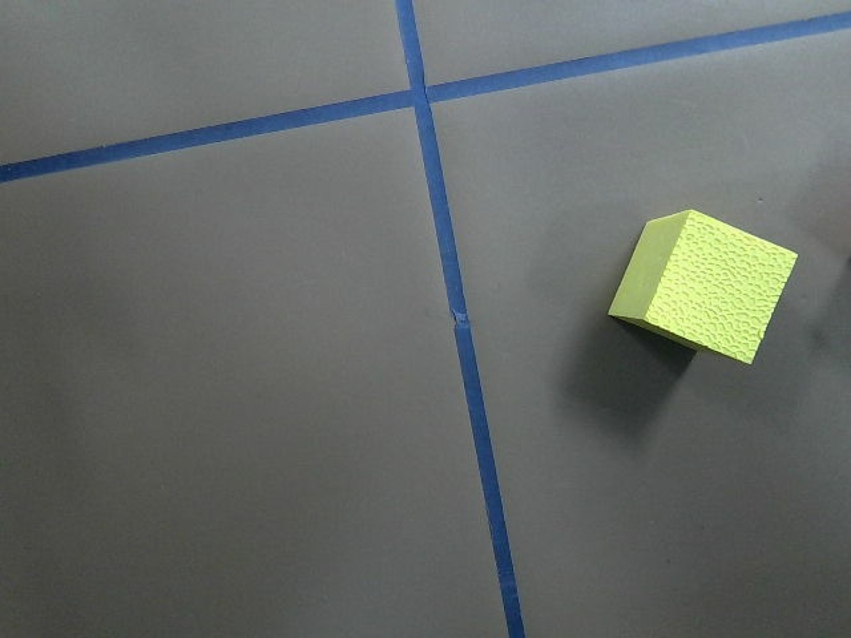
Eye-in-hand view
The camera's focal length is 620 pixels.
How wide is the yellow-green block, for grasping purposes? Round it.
About 0.08 meters.
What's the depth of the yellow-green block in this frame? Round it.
Estimated at 0.31 meters.
